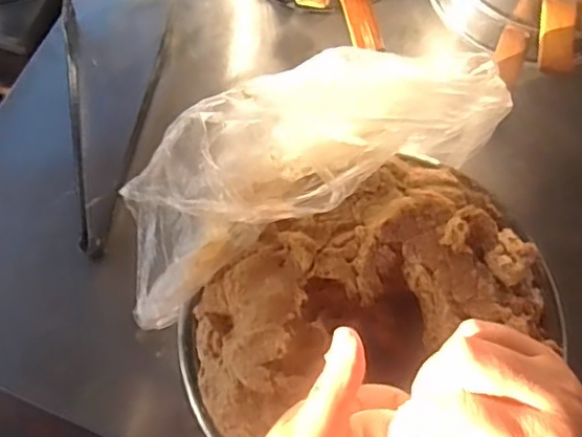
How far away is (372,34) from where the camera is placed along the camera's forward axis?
0.656 metres

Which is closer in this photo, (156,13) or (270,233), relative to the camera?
(270,233)

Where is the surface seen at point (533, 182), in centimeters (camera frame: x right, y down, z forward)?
(24.3, -3.6, 66.1)

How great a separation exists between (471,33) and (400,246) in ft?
1.063

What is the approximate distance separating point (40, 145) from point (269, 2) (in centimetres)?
29.3

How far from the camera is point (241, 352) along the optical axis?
18.11 inches

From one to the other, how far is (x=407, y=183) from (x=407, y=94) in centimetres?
7.4

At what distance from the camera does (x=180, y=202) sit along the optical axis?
46.2cm

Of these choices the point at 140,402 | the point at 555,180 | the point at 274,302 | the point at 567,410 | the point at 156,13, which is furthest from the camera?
the point at 140,402

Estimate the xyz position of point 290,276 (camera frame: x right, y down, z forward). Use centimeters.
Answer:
(0.0, 4.2, 49.5)

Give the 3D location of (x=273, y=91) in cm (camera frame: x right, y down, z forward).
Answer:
(-1.3, -9.2, 47.7)

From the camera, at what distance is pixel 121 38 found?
72.4cm

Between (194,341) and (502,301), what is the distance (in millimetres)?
226

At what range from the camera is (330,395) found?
297 millimetres

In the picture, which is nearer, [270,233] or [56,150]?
[270,233]

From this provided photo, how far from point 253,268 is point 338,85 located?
0.479 feet

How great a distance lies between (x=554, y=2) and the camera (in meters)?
0.610

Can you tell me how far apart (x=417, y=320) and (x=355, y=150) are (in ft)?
0.492

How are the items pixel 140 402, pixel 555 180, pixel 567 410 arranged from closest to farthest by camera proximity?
pixel 567 410 → pixel 555 180 → pixel 140 402

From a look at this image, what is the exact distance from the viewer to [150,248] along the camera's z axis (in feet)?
1.580

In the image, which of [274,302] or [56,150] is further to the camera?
[56,150]

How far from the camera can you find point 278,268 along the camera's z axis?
49.4 centimetres

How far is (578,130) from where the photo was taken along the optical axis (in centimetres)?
68.4
